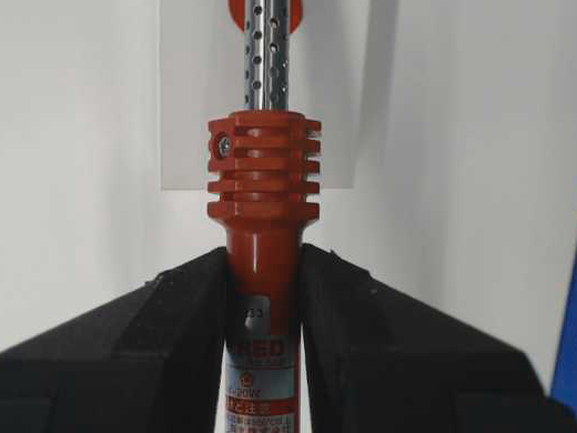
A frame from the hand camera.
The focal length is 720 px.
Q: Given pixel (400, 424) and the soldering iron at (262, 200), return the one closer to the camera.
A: pixel (400, 424)
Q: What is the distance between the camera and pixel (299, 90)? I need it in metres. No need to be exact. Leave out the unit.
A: 0.20
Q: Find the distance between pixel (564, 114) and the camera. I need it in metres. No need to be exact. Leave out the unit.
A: 0.23
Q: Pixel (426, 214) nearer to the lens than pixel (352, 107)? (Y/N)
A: N
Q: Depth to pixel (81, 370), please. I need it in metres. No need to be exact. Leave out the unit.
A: 0.08
